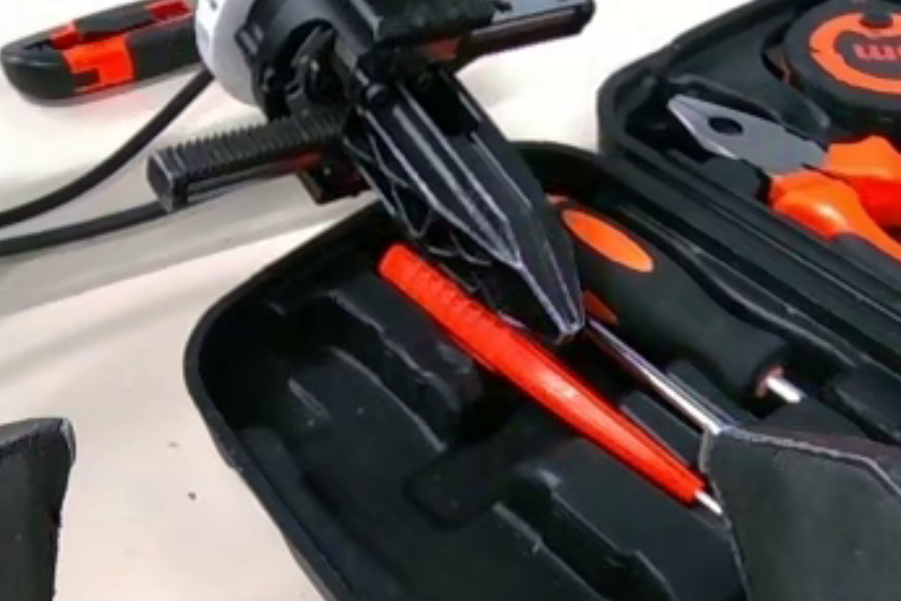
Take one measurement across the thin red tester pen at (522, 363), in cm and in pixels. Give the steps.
Physical span ~ 10.4 cm
Endpoints: (383, 259), (711, 505)
Span in pixels = sqrt((711 - 383)**2 + (505 - 259)**2) = 410 px
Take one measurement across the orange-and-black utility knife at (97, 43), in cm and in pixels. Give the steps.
Physical span ~ 2.9 cm
Endpoints: (89, 17), (112, 90)
Span in pixels = sqrt((112 - 89)**2 + (90 - 17)**2) = 77 px
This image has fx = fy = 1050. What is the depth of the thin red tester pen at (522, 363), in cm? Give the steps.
Depth = focal length * physical span / span in pixels = 1050 * 10.4 / 410 = 26.6 cm
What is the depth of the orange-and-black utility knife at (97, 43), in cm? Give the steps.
Depth = focal length * physical span / span in pixels = 1050 * 2.9 / 77 = 39.5 cm
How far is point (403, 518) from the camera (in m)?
0.240
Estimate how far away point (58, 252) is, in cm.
33.2
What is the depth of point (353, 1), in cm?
23.6
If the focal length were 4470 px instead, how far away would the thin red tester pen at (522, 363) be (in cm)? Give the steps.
Depth = focal length * physical span / span in pixels = 4470 * 10.4 / 410 = 113.4 cm
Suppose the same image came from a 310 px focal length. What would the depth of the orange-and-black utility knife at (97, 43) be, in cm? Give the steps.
Depth = focal length * physical span / span in pixels = 310 * 2.9 / 77 = 11.7 cm
